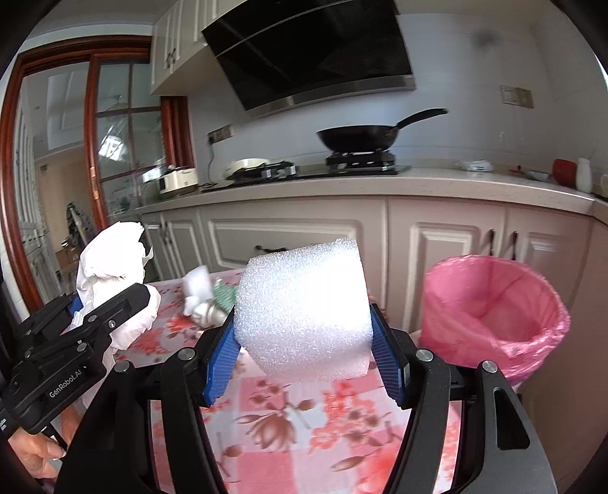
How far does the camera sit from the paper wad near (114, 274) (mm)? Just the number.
116
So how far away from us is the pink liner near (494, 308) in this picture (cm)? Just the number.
33.2
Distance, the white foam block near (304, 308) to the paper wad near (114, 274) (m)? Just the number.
0.127
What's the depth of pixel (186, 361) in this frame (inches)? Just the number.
2.7
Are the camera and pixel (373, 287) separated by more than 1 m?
No.
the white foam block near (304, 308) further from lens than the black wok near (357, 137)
No.
